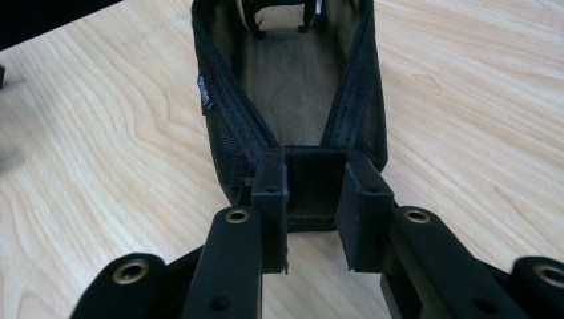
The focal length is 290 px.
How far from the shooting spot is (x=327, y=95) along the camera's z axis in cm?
21.3

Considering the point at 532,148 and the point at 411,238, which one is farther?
the point at 532,148

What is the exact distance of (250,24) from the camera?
249 mm

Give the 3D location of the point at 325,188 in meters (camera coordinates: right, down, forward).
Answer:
(0.014, 0.009, 0.093)

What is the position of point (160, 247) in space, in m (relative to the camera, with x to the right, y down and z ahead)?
(-0.066, 0.048, 0.157)

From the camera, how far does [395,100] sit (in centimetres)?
21.1

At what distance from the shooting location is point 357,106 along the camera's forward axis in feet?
0.34

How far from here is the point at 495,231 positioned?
0.15 m

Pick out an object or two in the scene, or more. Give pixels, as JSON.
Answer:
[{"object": "black mesh zip pouch", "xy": [293, 80]}]

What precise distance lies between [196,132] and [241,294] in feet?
0.55

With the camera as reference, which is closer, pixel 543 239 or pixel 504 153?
pixel 543 239

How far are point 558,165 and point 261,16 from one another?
23.9 centimetres

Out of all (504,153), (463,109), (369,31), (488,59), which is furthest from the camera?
(488,59)

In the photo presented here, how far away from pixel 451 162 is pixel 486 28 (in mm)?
161

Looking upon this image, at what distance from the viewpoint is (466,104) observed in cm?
20.6

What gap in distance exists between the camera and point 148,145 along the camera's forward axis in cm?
19.9

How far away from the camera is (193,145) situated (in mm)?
197

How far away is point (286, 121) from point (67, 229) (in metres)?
0.15
